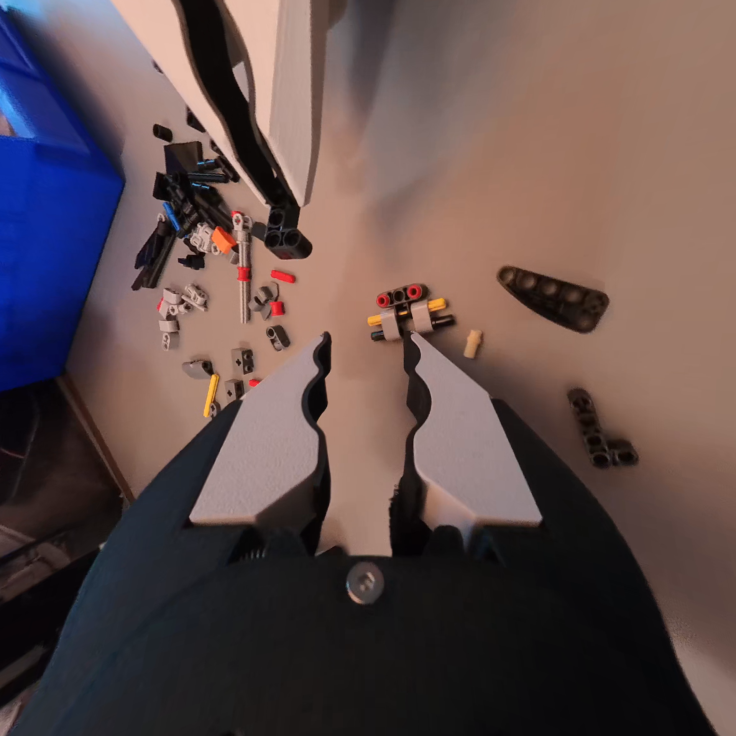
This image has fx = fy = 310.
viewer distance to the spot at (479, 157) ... 12.3 cm
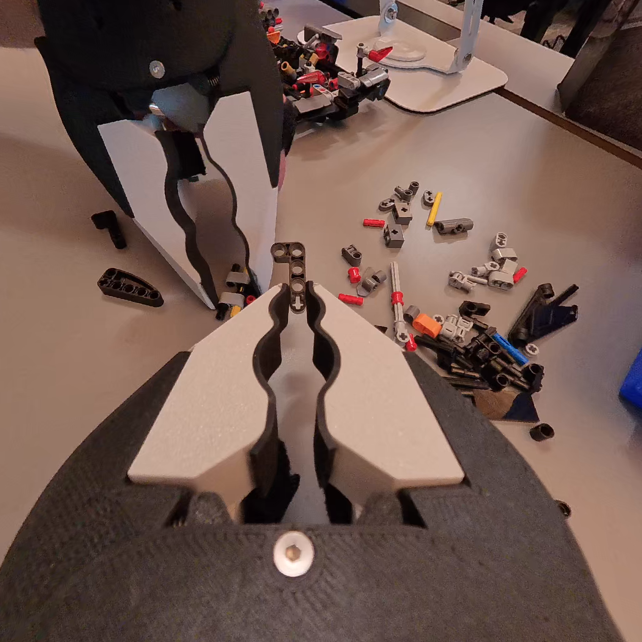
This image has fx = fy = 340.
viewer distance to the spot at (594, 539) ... 16.1 cm
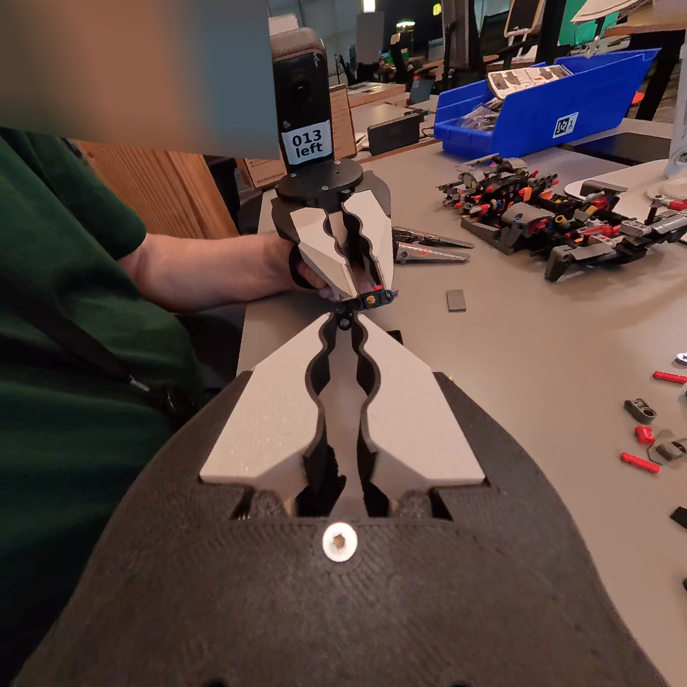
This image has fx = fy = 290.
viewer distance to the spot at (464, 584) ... 4.5 cm
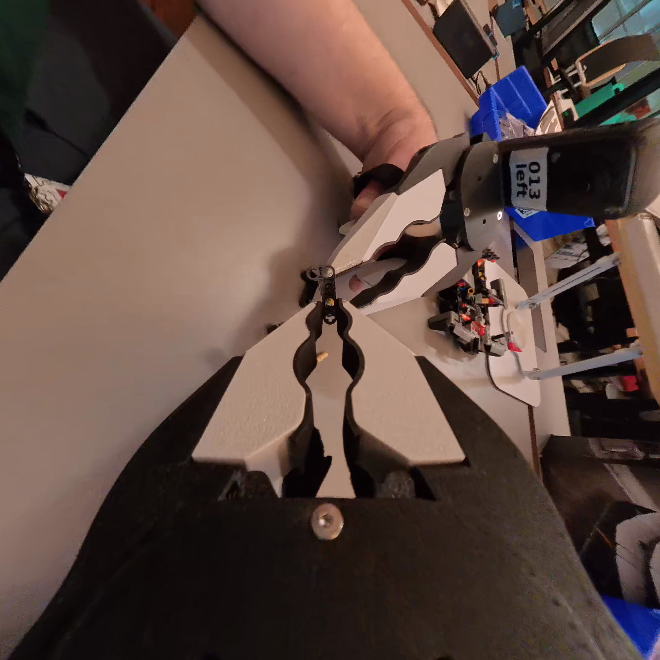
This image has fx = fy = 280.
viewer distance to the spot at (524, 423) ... 42.1 cm
